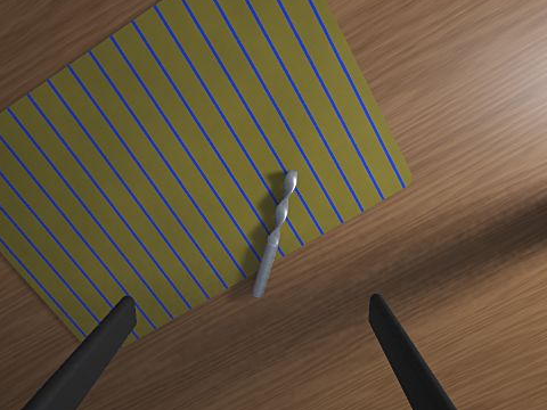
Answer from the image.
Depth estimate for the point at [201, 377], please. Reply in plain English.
It's about 310 mm away.
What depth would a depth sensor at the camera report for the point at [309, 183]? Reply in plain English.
It's 264 mm away.
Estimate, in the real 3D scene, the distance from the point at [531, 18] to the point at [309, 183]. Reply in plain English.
roughly 202 mm
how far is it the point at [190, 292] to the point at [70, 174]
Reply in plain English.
I'd say 136 mm.
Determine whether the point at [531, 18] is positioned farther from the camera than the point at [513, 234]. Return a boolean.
false
